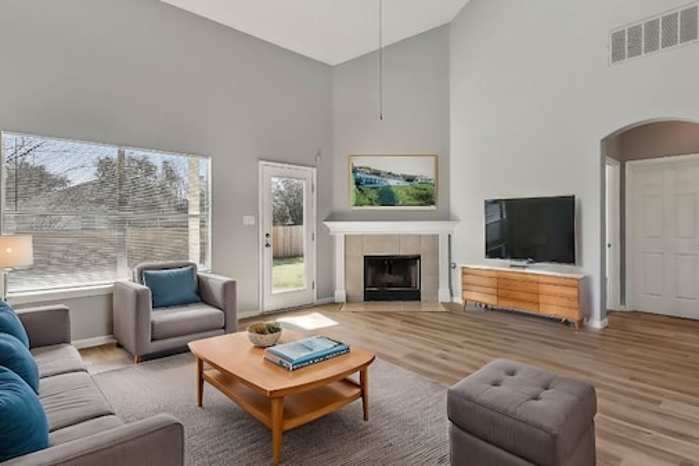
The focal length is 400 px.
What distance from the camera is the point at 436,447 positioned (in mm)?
2171

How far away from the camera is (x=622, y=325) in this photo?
14.3 ft

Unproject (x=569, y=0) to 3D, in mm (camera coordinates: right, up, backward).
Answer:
(2586, 2731, -4466)

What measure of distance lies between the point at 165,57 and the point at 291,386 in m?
4.09

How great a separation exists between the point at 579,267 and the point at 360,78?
4.09 meters

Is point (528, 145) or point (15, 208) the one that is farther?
point (528, 145)

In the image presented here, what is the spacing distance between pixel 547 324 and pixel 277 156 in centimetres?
406

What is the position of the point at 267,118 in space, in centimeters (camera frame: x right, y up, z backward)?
(-107, 155, -549)

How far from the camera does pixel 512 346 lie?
12.4 ft

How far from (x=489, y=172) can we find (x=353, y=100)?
235 centimetres

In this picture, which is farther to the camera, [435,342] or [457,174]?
[457,174]

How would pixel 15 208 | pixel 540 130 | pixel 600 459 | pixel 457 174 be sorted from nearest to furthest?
1. pixel 600 459
2. pixel 15 208
3. pixel 540 130
4. pixel 457 174

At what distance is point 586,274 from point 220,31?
5.21 metres

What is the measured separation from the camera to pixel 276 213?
5663 millimetres

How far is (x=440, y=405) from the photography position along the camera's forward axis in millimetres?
2639

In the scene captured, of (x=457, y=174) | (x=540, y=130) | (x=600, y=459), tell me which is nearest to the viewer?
(x=600, y=459)

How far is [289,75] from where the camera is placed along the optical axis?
18.9 feet

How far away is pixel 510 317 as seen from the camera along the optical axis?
485 centimetres

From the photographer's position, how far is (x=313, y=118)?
6.03 metres

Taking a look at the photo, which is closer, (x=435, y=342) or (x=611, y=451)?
(x=611, y=451)

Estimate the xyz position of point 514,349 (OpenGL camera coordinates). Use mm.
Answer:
(1570, -1102, -3688)

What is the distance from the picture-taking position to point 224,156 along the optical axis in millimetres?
5097

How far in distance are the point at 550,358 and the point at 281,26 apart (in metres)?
4.93
